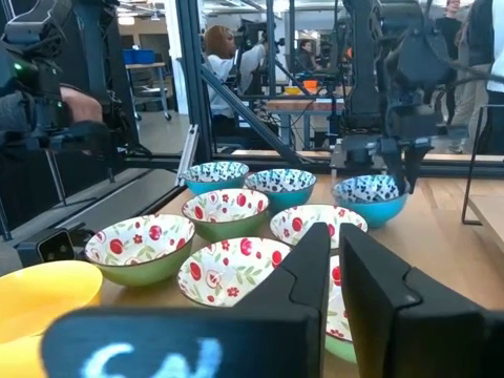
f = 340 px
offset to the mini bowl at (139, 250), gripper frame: left 21.4 centimetres, then down 16.7 centimetres, then forward 27.6 centimetres
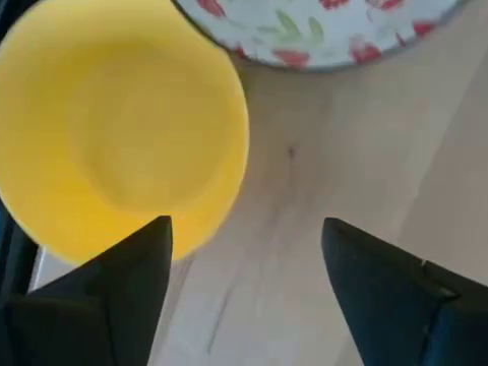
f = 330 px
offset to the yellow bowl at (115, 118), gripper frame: left 7.3 centimetres, then up 2.0 centimetres, then forward 11.2 centimetres
